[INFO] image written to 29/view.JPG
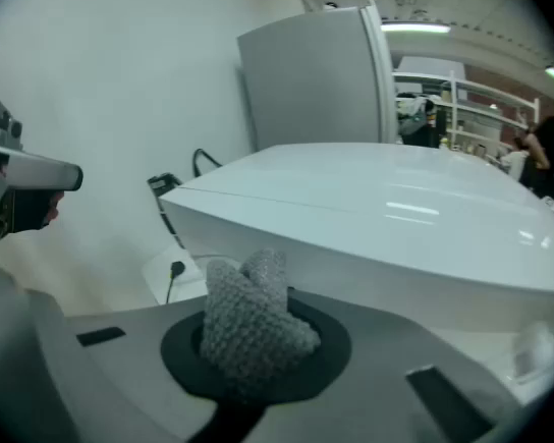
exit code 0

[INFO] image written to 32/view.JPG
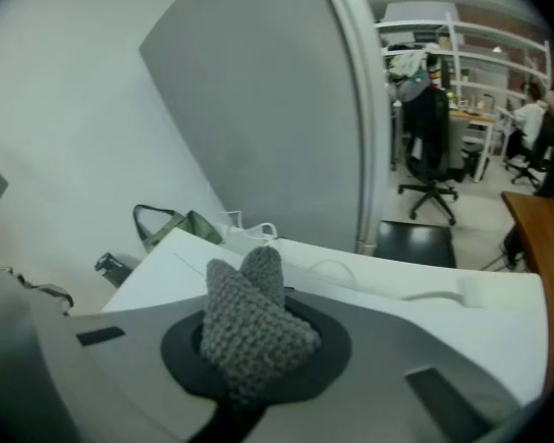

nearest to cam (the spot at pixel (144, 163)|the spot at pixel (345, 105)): The spot at pixel (345, 105)
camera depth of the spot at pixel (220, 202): 0.638 metres
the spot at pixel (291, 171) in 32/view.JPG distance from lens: 0.407 metres
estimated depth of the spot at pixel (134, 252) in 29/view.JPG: 0.363 metres
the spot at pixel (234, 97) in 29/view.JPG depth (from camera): 0.571 metres
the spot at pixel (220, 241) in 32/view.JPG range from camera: 0.546 metres
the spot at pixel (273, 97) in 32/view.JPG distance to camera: 0.274 metres
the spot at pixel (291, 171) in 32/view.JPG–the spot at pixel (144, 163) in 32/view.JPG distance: 0.512 metres
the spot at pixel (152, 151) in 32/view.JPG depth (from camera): 0.418 metres
